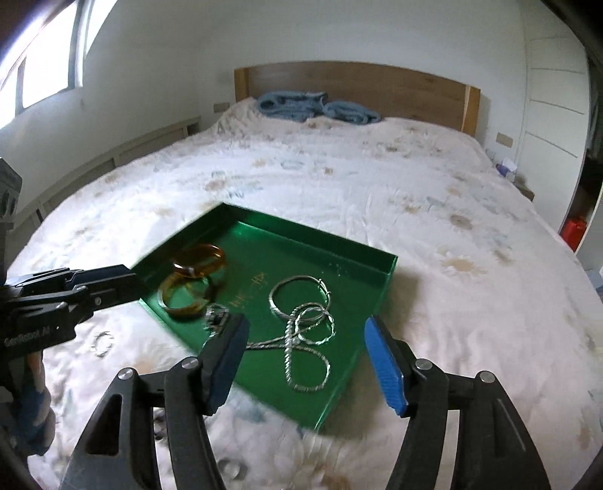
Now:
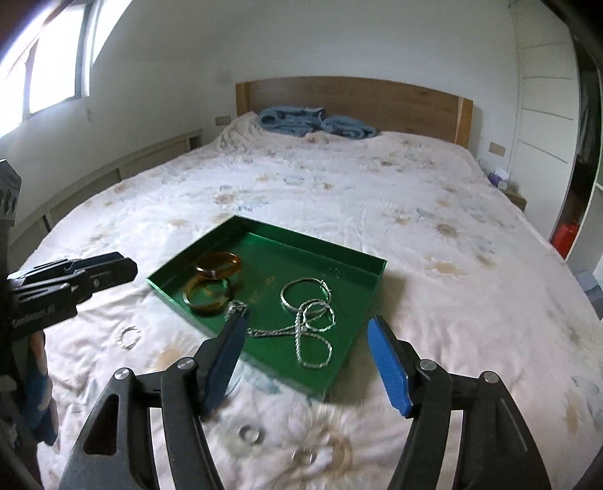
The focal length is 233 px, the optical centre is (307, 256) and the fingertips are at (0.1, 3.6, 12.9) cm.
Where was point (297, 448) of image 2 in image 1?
[284, 486]
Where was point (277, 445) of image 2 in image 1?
[261, 482]
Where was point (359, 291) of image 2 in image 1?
[364, 291]
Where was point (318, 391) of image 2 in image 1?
[311, 420]
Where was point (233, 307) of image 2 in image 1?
[212, 313]
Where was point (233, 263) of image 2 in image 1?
[217, 257]
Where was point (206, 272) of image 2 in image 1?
[184, 269]
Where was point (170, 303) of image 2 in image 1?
[146, 305]
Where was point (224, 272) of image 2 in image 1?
[205, 269]
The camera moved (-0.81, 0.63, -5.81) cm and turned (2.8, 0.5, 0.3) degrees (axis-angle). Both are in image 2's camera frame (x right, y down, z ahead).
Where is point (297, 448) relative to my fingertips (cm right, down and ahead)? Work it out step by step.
In image 1: (284, 486)
Lens distortion: too large to triangulate
Depth: about 16.1 cm
Right of the camera: about -0.9 cm
Down from the camera: about 17.8 cm
From the fingertips = (right, down, depth) - fingertips = (-0.9, 17.8, 16.1) - (0.1, 3.6, 12.9) = (-1.0, 14.2, 3.2) cm
Between the fingers? no
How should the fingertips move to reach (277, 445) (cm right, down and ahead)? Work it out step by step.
In image 1: (261, 482)
Lens distortion: too large to triangulate
Depth: about 16.3 cm
Right of the camera: about -2.8 cm
Down from the camera: about 17.6 cm
From the fingertips = (right, down, depth) - fingertips = (-2.8, 17.6, 16.3) - (0.1, 3.6, 12.9) = (-2.9, 14.0, 3.4) cm
Between the fingers? no
